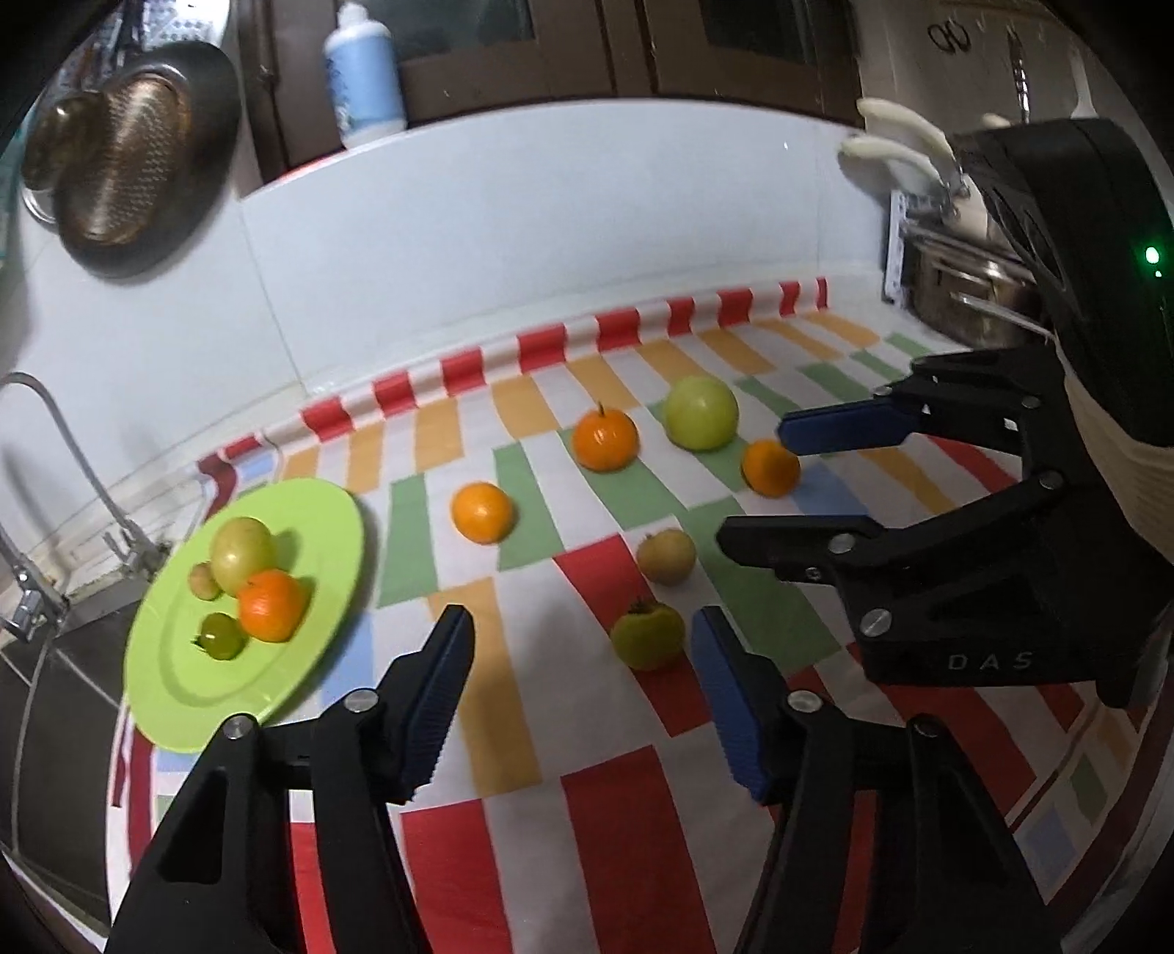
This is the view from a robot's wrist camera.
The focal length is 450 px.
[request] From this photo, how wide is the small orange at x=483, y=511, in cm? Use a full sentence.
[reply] The span of the small orange at x=483, y=511 from edge to edge is 3.5 centimetres.
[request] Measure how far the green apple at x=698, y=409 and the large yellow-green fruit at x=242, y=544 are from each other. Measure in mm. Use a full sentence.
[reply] As the crow flies, the green apple at x=698, y=409 to the large yellow-green fruit at x=242, y=544 is 287 millimetres.
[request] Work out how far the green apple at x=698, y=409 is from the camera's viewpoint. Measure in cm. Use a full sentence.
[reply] In this image, the depth of the green apple at x=698, y=409 is roughly 26.1 centimetres.
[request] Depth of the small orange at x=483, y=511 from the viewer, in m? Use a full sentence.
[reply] Relative to the camera, the small orange at x=483, y=511 sits at a depth of 0.231 metres.
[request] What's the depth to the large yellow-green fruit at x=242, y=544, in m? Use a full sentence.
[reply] Along the camera's viewing axis, the large yellow-green fruit at x=242, y=544 is 0.210 metres out.
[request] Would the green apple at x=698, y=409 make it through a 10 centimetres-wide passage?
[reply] yes
